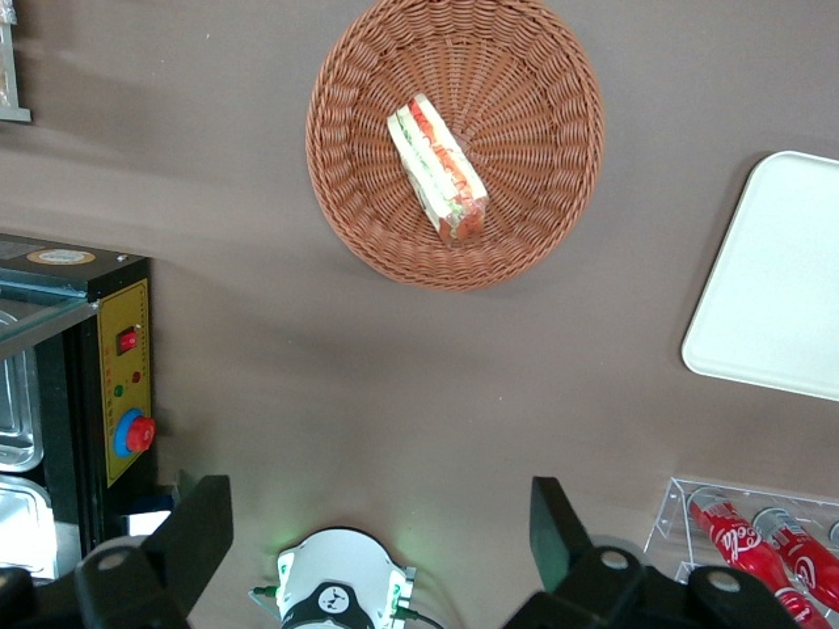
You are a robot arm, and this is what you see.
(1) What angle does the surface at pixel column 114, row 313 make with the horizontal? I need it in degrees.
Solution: 88
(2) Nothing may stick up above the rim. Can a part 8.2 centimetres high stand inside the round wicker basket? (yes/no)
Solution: No
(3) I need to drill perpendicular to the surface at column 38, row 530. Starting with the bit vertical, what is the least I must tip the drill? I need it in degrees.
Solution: 7
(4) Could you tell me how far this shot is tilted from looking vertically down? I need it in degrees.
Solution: 18
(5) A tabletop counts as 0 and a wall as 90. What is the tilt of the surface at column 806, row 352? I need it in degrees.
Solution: 0
